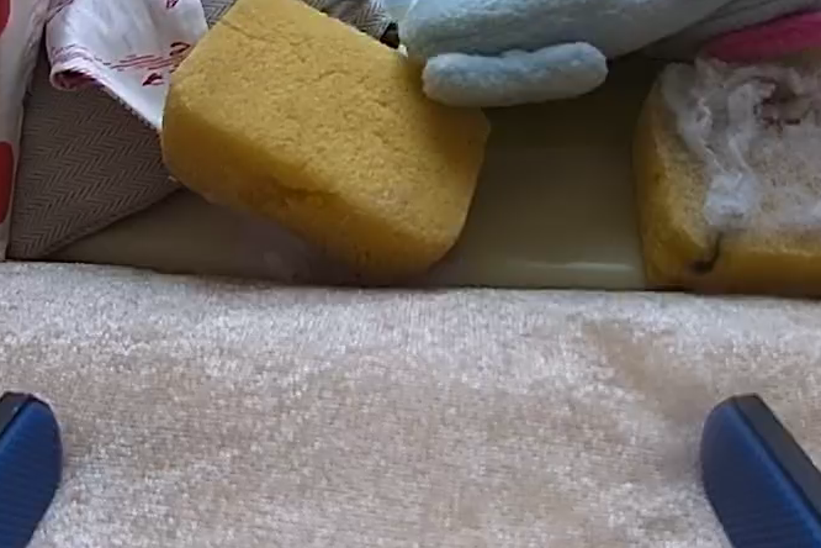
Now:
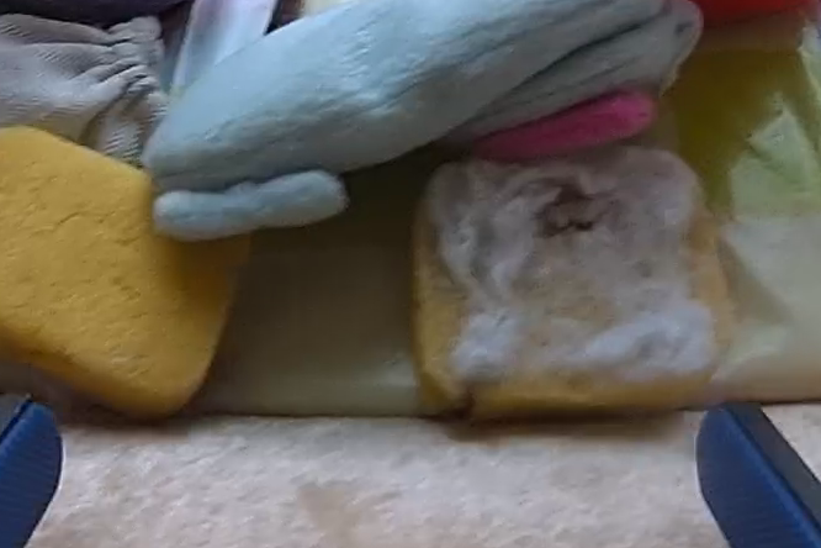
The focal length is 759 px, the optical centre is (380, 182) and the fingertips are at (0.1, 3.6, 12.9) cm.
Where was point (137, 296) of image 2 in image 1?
[398, 151]
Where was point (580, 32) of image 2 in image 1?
out of view
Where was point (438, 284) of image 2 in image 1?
[676, 157]
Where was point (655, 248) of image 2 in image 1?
out of view
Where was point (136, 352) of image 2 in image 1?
[401, 198]
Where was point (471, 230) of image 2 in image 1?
[707, 109]
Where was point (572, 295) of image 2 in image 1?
[790, 173]
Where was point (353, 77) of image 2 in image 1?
out of view
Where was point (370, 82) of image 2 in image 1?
out of view
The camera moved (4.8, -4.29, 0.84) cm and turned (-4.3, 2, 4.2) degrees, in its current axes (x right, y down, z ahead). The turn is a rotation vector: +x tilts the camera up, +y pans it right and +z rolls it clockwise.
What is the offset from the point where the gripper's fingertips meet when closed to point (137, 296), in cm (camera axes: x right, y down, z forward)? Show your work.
Match in image 1: (398, 151)
Lens distortion: small
Without the rotation = (398, 151) rotated by (4.3, -2, -4.2) degrees = (367, 93)
Shift in x = 367 - 137 = 230 px
Pixels from centre = 367 - 380 = -13 px
Depth = (focal length * move right - pixels from centre * move ahead) / shift = (759 * 4.8 - (-13) * 0.84) / 230 = (3643.2 - (-10.92)) / 230 = 3654.12 / 230 = 15.9 cm
Right of the camera: about -5.3 cm
Down from the camera: about 2.5 cm
Offset = (right, down, depth) - fingertips = (-5.3, 2.5, 15.9) - (0.1, 3.6, 12.9) = (-5.4, -1.1, 3.0) cm
Would closing now pinch that exact spot? no
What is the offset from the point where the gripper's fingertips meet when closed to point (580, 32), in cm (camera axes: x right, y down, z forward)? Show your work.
Match in image 1: out of view, so can't triangulate
Estimated depth: about 14.4 cm
Right of the camera: about 3.9 cm
Down from the camera: about -3.0 cm
Offset = (right, down, depth) - fingertips = (3.9, -3.0, 14.4) - (0.1, 3.6, 12.9) = (3.8, -6.6, 1.5) cm
Would closing now pinch that exact spot? no
